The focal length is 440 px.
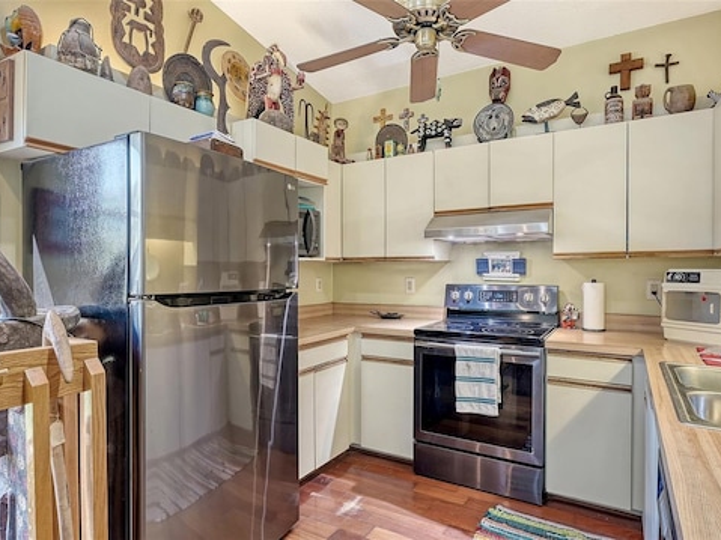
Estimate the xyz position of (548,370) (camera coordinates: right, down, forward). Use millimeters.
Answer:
(986, 528, 2276)

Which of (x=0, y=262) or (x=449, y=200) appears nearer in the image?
(x=0, y=262)

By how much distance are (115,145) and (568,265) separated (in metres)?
2.53

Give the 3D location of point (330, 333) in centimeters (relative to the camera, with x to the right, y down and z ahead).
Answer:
(-18, 37, 258)

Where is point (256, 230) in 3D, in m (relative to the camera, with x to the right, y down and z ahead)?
(-0.42, -0.16, 1.79)

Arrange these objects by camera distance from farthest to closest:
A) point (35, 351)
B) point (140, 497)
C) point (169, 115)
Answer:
point (169, 115)
point (140, 497)
point (35, 351)

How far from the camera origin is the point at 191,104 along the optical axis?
2.27 m

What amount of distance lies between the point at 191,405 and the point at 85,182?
2.80ft

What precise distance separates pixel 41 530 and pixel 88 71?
1656mm

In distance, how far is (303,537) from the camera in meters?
2.03

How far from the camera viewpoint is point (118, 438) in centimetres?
142

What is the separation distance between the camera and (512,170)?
2644mm

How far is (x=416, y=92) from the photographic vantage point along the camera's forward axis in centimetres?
219

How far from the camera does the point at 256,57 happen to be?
301 centimetres

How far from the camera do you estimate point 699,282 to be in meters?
2.08

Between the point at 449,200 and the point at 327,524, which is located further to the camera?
the point at 449,200

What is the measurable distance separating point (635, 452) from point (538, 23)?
2411mm

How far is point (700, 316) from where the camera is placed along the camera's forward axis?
2.11 meters

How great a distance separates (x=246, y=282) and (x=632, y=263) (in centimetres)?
225

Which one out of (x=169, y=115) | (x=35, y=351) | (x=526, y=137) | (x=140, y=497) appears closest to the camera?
(x=35, y=351)

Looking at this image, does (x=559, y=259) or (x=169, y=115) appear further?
(x=559, y=259)

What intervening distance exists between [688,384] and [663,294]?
917mm

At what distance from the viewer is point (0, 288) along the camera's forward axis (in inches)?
38.8
